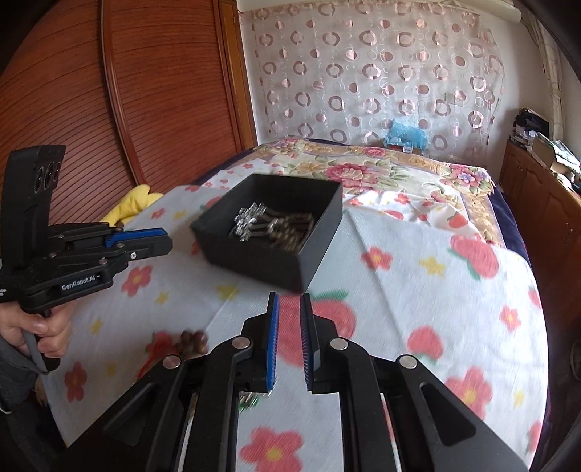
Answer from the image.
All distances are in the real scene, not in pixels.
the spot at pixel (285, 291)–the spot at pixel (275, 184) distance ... 14 cm
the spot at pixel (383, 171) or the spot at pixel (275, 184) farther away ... the spot at pixel (383, 171)
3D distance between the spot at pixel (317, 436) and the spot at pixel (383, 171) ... 111 cm
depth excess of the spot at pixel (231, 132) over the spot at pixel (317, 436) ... 109 cm
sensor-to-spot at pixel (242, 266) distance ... 22 cm
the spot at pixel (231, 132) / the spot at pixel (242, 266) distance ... 124 cm
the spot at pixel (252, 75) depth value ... 174 cm
